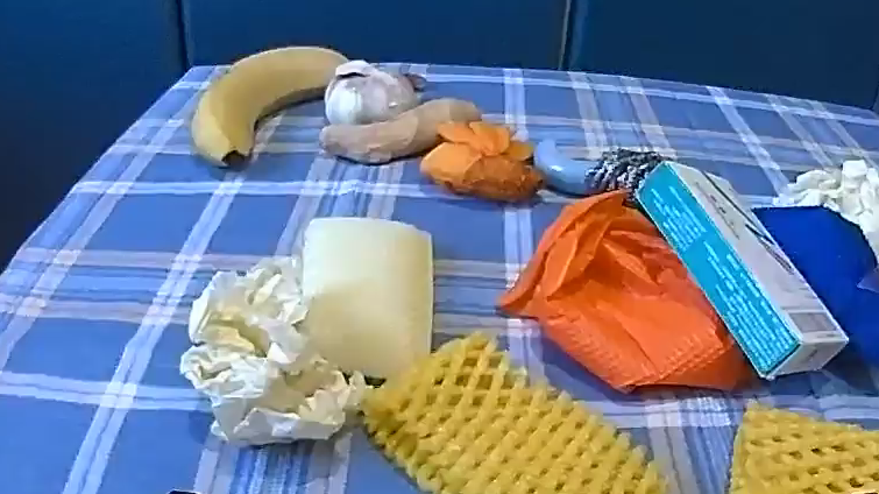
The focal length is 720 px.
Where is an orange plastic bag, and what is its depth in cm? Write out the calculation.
Pixel: (608, 290)
Opposite edges: (542, 237), (748, 381)
Size in pixels = √((748 - 542)² + (381 - 237)²) = 251 px
Actual size ≈ 9.7 cm
Depth = focal length · actual size / size in pixels = 720 · 9.7 / 251 = 27.8 cm
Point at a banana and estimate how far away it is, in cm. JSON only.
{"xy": [271, 80], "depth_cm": 41.5}
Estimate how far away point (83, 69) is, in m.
0.555
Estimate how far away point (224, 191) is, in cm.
35.1
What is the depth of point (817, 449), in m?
0.221
